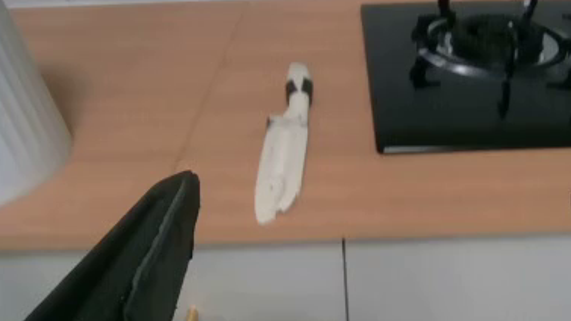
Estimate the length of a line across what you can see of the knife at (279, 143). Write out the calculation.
Real span ≈ 3.9 cm
Opposite edges: (264, 141), (306, 147)
Span in pixels = √((306 - 264)² + (147 - 141)²) = 42 px
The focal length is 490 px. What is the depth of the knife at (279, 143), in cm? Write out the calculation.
Distance from the camera = focal length × real span / span in pixels = 490 × 3.9 / 42 = 45.5 cm
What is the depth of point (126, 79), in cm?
58.1
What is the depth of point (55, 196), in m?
0.425
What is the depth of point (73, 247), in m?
0.410
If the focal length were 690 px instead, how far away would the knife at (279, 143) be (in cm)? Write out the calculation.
Distance from the camera = focal length × real span / span in pixels = 690 × 3.9 / 42 = 64.1 cm
